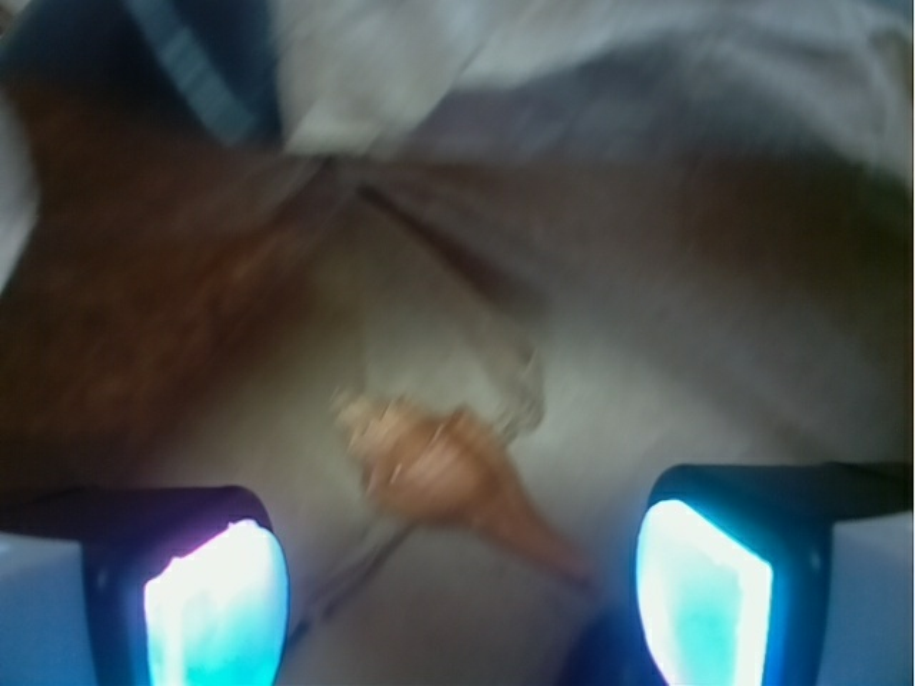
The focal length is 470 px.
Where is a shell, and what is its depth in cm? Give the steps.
Position in the image: (439, 470)
Opposite edges: (452, 524), (489, 428)
Apparent size = √((489 − 452)² + (524 − 428)²) = 103 px
Physical size ≈ 2.6 cm
Distance = focal length × physical size / apparent size = 470 × 2.6 / 103 = 11.9 cm
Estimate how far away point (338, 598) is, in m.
0.139
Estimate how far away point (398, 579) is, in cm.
13.7
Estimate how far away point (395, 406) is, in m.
0.123
